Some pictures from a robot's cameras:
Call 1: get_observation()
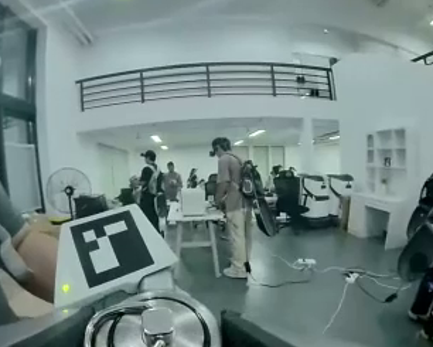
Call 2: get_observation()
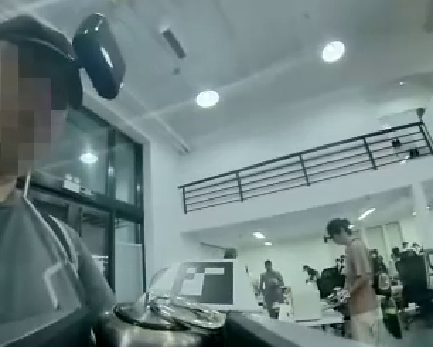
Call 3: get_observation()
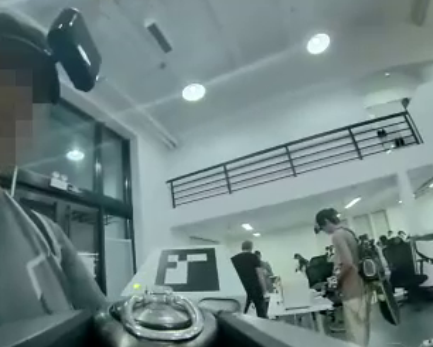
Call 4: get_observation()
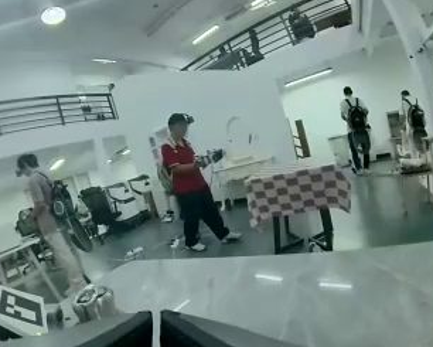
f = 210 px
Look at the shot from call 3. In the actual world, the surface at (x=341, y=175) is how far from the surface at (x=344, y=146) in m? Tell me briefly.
Roughly 0.82 m in a straight line.
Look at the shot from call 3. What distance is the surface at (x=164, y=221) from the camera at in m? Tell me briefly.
Around 5.97 m.
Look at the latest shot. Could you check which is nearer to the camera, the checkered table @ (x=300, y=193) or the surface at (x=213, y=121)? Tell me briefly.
Closer: the checkered table @ (x=300, y=193)
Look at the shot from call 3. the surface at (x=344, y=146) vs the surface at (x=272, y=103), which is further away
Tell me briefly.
That would be the surface at (x=272, y=103).
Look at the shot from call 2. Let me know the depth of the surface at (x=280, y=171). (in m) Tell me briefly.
Somewhere near 5.76 m.
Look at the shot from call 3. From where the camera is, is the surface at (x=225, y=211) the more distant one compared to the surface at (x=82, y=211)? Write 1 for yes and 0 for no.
1
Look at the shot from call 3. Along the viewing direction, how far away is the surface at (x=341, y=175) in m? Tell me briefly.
5.06 m from the camera.
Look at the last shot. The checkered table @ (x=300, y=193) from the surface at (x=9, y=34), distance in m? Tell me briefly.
Just about 7.20 m.
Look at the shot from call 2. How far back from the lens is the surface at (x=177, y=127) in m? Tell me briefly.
Around 6.82 m.
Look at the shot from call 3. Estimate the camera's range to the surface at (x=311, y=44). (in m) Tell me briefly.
4.89 m or so.
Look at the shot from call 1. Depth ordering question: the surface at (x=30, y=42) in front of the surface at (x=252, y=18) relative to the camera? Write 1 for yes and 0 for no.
1
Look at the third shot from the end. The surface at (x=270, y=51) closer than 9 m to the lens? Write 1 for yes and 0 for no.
1
